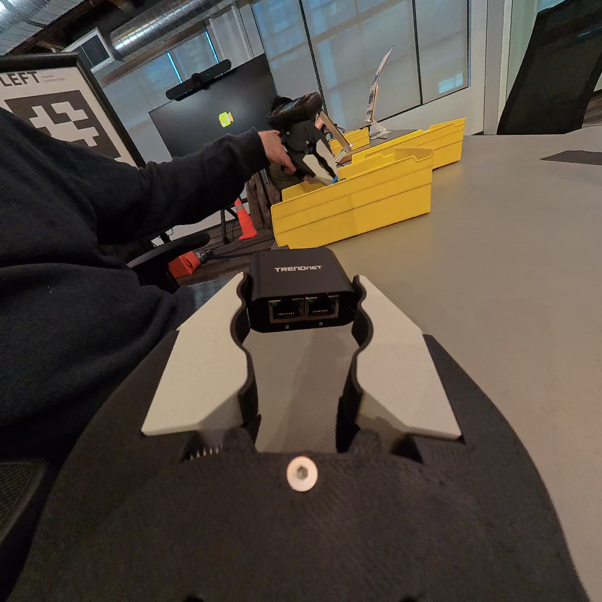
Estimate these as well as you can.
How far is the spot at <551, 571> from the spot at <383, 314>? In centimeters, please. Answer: About 7.2 centimeters.
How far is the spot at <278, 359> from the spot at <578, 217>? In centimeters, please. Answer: About 38.8 centimeters.
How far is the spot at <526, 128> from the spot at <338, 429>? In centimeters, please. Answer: About 149.8 centimeters.
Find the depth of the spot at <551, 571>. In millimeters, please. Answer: About 42 millimeters.
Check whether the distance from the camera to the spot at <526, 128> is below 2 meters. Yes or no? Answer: Yes.
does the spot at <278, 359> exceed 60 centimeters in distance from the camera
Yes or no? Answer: No.
